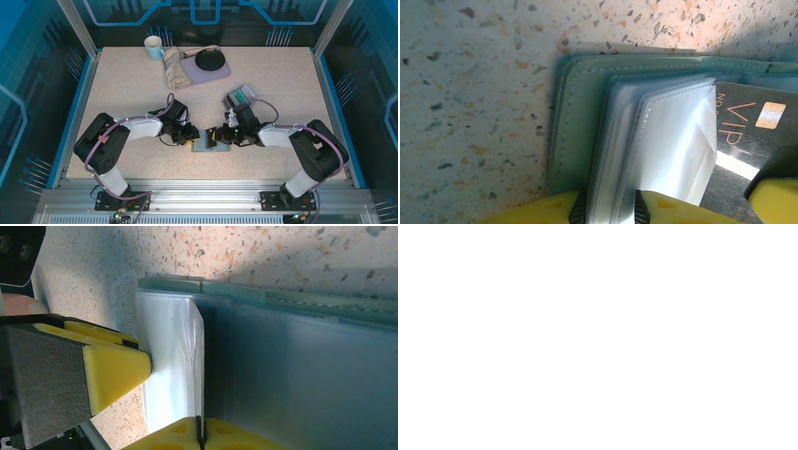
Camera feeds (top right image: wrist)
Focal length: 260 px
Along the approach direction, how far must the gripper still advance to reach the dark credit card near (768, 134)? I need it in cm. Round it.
about 2 cm
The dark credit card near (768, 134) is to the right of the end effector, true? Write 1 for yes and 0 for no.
1
